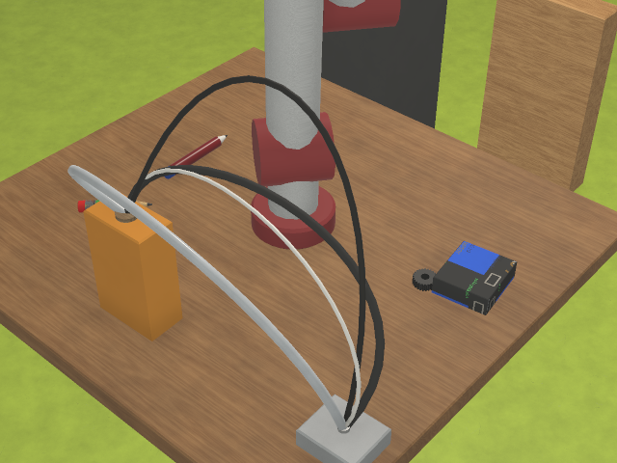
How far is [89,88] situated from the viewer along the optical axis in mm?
3412

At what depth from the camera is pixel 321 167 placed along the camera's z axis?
1239mm

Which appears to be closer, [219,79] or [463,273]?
[463,273]

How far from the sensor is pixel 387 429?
3.413 feet

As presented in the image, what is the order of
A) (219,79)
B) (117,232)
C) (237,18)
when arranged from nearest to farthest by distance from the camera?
(117,232) → (219,79) → (237,18)

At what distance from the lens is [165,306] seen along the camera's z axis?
1.164 m

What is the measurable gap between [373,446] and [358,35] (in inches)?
71.98

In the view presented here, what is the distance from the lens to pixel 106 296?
3.909 ft

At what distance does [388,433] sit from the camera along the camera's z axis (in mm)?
1042

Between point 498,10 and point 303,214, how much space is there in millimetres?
1904

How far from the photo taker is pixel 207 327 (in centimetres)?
119.4

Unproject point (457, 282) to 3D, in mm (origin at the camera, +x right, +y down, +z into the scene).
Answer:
(183, 62, 1216)

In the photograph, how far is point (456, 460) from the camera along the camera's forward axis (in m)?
2.203

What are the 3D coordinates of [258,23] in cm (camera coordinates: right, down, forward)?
(-18.9, -79.1, 377.6)

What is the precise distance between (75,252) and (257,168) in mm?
266

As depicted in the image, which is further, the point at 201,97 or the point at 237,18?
the point at 237,18

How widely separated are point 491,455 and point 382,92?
41.17 inches
